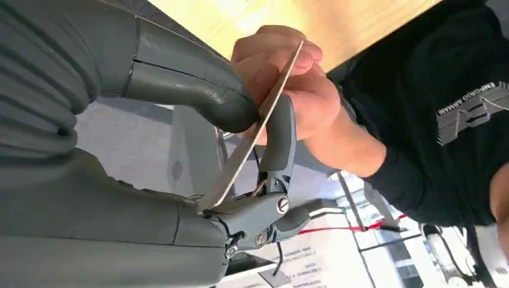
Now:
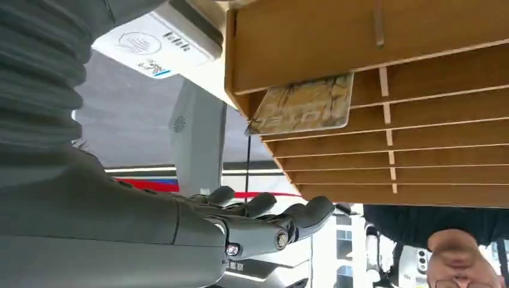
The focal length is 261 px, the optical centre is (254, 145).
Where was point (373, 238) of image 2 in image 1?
[435, 237]
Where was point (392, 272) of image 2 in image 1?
[480, 272]
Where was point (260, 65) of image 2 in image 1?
out of view
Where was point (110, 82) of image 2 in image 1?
[110, 164]
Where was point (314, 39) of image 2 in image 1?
out of view
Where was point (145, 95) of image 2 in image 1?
[147, 168]
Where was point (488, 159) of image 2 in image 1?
out of view
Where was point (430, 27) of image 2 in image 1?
out of view
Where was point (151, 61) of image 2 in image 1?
out of view
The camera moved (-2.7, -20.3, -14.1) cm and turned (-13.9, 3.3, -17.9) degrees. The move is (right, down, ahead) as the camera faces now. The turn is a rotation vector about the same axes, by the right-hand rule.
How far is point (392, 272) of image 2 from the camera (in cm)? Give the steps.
Match in image 1: (480, 272)
Lens distortion: small
With the camera's turn undone = (480, 272) rotated by (13.9, -3.3, 17.9) degrees = (401, 249)
Parallax in y = 249 − 272 = -23 px
Pixels from centre = 249 − 145 = 104 px
Depth = (focal length × move down − pixels from centre × move ahead) ÷ parallax = (261 × (-20.3) − 104 × (-14.1)) ÷ (-23) = (-5298.3 − (-1466.4)) ÷ (-23) = -3831.9 ÷ (-23) = 166.6 cm
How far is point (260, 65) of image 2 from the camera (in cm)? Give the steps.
Match in image 1: out of view, so can't triangulate
Depth by eye ≈ 17.3 cm
